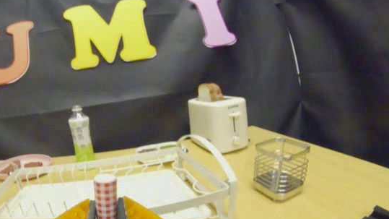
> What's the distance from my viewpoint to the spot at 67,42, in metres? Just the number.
0.778
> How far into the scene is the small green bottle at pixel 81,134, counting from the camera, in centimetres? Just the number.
59.5
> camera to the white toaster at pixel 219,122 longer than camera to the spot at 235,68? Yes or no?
No.
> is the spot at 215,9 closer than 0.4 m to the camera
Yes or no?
No.
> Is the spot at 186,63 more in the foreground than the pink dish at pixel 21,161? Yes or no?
No.
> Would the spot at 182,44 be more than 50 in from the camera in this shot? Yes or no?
No.
